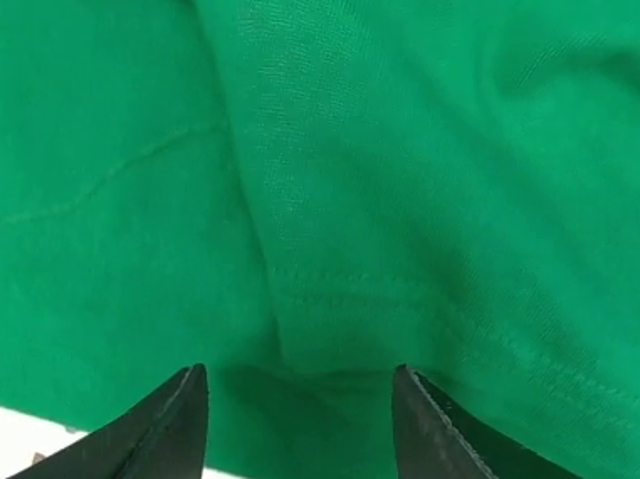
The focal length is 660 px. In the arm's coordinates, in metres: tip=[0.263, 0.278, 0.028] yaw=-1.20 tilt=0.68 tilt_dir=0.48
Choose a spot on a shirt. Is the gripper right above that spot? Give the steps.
Shirt: pixel (425, 93)
Where the gripper would land: (302, 370)
Gap right in the image: about 0.027 m
Gap up in the image: about 0.063 m
Image right, in the arm's axes = (cos(yaw), sin(yaw)) = (cos(-1.20), sin(-1.20)) = (0.362, -0.932)
Image up, in the arm's axes = (-sin(yaw), cos(yaw)) = (0.932, 0.362)
Move = gap right * image right + gap up * image up = 0.027 * (0.362, -0.932) + 0.063 * (0.932, 0.362) = (0.068, -0.002) m
Goal = tip + move = (0.263, 0.278) + (0.068, -0.002) = (0.331, 0.276) m
Distance to move = sqrt(0.068^2 + (-0.002)^2) = 0.068 m
Lined up (within 0.02 m)? 0.068 >= 0.02, so no
